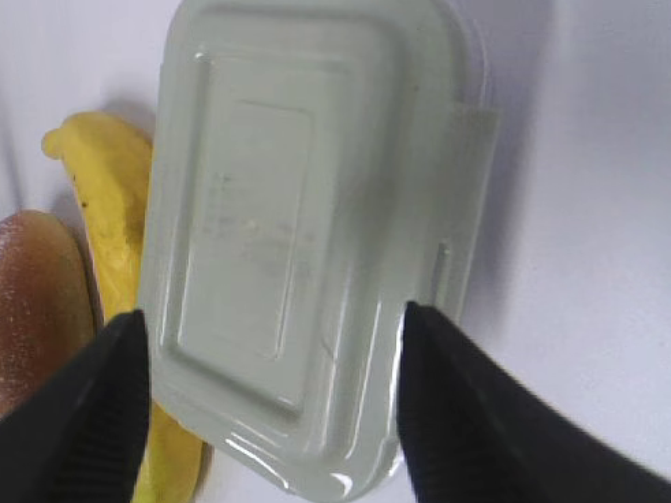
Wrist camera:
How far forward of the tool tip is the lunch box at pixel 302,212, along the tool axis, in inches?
2.4 in.
